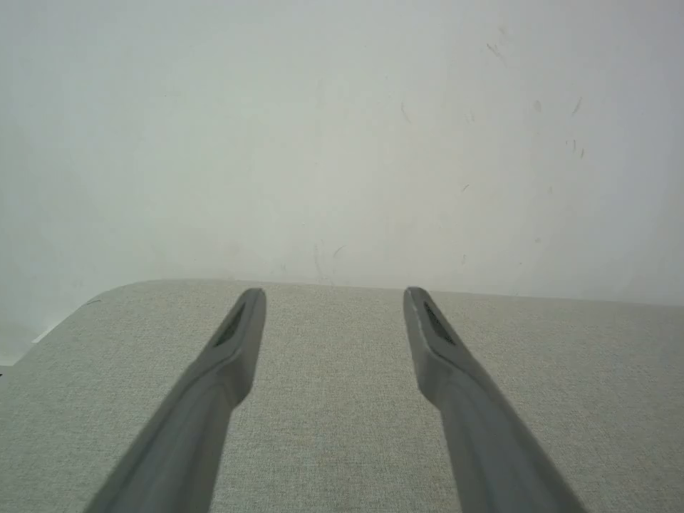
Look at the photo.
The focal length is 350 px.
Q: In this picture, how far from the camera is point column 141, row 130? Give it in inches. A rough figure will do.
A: The depth is 21 in.
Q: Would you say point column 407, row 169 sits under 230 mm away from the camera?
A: no
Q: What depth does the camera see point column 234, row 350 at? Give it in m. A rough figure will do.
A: Around 0.08 m.
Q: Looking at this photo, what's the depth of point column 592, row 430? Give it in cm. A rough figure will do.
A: Approximately 25 cm.
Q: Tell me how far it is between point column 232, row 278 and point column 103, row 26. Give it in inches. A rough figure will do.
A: About 16 in apart.
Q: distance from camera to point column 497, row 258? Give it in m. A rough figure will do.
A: Around 0.63 m.
